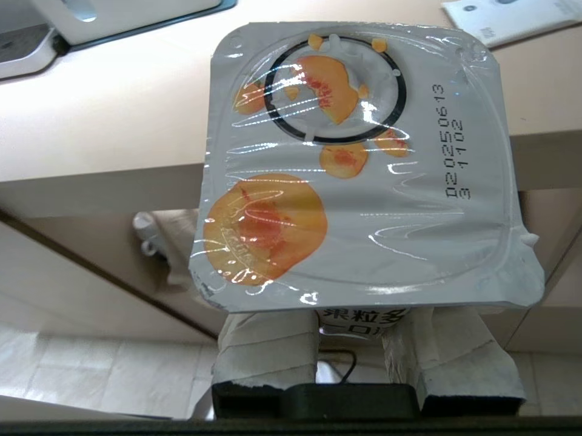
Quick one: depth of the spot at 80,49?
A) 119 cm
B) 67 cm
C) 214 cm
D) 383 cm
B
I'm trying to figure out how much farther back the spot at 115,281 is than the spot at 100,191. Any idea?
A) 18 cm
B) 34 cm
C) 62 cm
B
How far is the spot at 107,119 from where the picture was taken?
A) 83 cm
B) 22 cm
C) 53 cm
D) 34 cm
C
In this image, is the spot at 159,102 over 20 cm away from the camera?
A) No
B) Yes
B
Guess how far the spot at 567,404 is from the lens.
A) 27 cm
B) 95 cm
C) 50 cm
B
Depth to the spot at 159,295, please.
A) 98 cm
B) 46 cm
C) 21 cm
A
